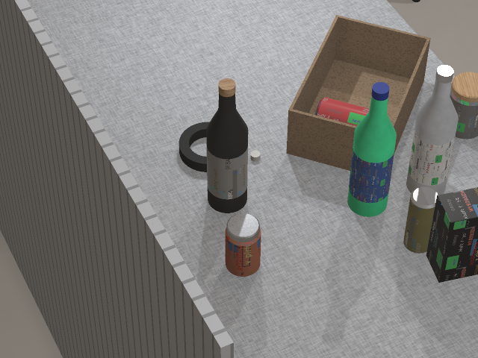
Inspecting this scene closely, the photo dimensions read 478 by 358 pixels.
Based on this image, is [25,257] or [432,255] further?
[25,257]

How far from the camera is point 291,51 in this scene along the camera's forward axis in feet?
8.986

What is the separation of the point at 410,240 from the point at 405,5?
199.4cm

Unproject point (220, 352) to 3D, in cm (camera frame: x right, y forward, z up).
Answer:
(-2.6, 179.3, -24.3)

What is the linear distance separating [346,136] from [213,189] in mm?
276

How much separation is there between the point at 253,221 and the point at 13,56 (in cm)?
59.6

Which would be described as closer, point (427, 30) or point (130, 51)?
point (130, 51)

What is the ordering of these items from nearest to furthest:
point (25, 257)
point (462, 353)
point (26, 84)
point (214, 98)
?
1. point (462, 353)
2. point (26, 84)
3. point (214, 98)
4. point (25, 257)

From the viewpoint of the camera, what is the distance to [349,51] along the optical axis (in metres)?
2.689

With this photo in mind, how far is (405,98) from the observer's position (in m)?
2.481

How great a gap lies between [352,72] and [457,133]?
0.276 m

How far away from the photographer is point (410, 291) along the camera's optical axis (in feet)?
7.572

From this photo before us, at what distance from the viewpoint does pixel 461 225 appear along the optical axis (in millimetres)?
2211

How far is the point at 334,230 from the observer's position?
2.404 metres

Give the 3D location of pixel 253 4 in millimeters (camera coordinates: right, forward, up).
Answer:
(32, 2845, 389)

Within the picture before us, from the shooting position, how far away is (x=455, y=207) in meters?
2.219

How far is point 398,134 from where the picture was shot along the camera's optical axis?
2.519m
